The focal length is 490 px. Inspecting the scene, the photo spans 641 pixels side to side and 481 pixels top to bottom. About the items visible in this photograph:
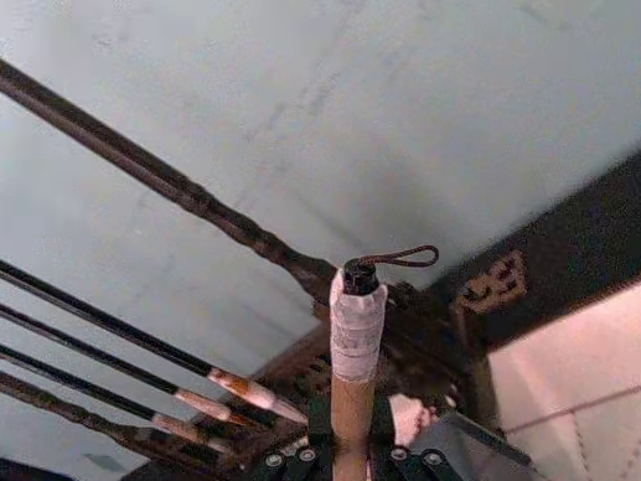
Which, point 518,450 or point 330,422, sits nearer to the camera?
point 330,422

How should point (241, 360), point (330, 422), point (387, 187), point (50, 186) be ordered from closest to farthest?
1. point (330, 422)
2. point (387, 187)
3. point (50, 186)
4. point (241, 360)

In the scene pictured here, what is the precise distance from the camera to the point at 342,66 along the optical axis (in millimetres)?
287

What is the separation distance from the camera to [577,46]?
26.3 centimetres

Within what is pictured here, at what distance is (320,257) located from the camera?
15.81 inches

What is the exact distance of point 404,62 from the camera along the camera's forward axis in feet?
0.924

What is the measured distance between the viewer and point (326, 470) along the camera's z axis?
0.146 m

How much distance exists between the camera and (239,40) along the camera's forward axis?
11.19 inches

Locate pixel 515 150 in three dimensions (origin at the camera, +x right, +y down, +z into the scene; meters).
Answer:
(0.124, -0.057, 0.311)

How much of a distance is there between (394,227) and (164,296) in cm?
23.7

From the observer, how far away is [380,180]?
340 millimetres

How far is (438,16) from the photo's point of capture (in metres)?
0.262

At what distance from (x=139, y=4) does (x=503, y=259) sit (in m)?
0.277

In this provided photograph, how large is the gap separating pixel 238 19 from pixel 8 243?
31.5 centimetres

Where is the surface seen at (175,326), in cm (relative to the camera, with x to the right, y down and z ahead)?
(-14.9, 8.9, 50.2)

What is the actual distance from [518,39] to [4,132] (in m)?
0.346

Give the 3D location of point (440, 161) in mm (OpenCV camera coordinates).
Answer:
(80, -52, 324)

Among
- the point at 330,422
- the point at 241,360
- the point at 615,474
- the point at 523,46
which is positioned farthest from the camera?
the point at 241,360

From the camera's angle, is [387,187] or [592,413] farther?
[387,187]

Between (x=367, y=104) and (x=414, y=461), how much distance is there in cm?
21.9

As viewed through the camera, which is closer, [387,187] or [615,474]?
[615,474]

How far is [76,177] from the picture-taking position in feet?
1.230

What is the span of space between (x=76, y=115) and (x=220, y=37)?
11.5 cm
